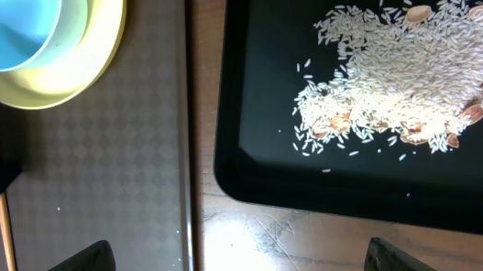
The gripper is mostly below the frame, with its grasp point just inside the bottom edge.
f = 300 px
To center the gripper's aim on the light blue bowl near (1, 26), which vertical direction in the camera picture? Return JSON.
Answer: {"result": "up"}
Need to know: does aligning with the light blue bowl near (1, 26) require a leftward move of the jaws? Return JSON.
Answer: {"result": true}
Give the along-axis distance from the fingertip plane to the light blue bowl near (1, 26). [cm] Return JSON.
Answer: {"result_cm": 22.3}
